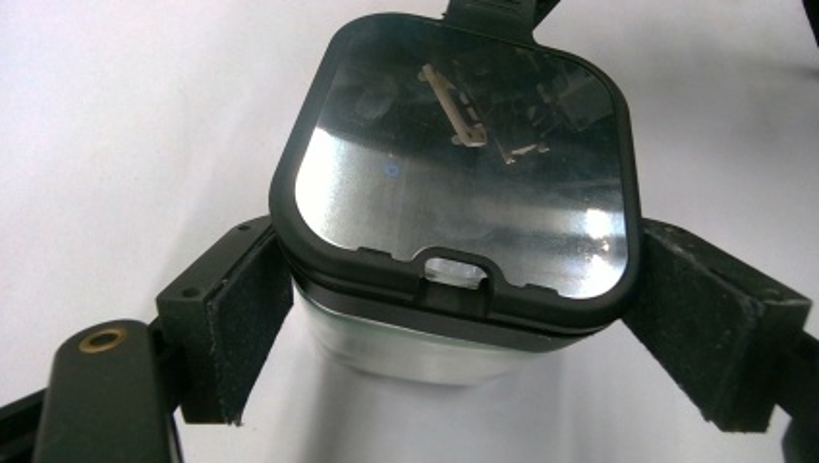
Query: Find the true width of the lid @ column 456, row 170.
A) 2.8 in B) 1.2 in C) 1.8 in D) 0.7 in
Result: A
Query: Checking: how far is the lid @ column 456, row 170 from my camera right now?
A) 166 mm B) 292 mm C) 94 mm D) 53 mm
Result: C
